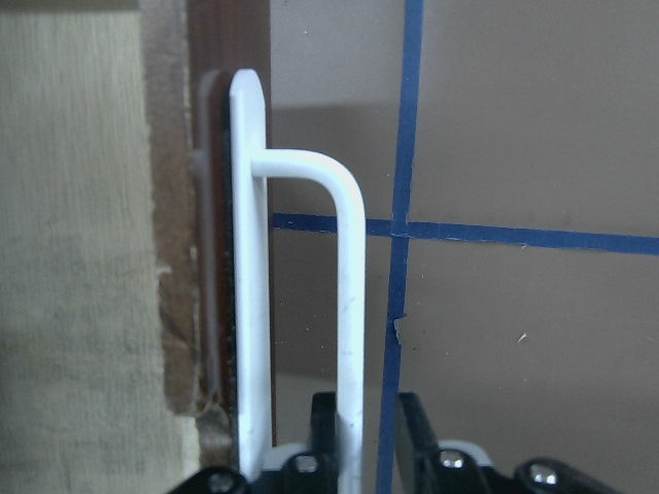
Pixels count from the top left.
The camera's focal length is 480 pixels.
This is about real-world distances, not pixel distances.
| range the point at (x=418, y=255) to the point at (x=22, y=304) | 0.201 m. |
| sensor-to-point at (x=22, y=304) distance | 0.207 m. |
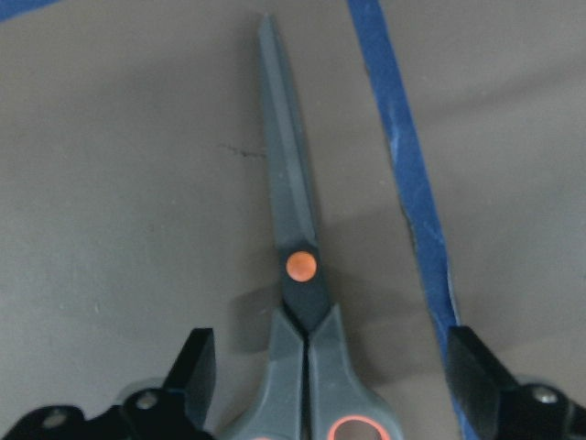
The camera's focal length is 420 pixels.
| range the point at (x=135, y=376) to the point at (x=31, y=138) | 0.095 m. |
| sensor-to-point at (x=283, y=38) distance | 0.143 m. |
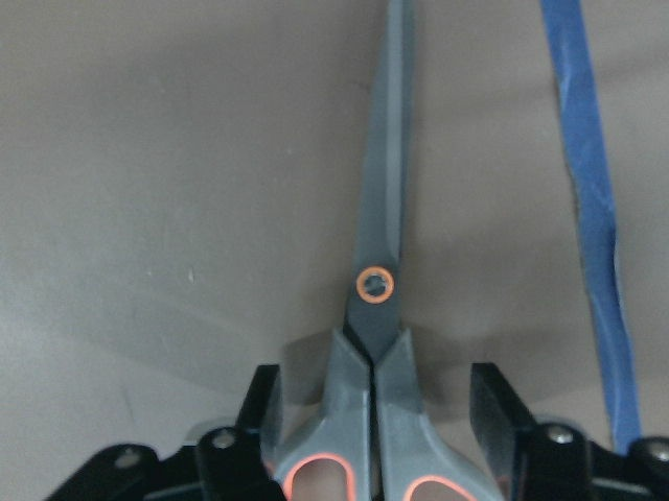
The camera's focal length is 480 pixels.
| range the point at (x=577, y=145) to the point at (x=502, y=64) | 0.032 m. |
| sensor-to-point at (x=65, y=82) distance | 0.144 m. |
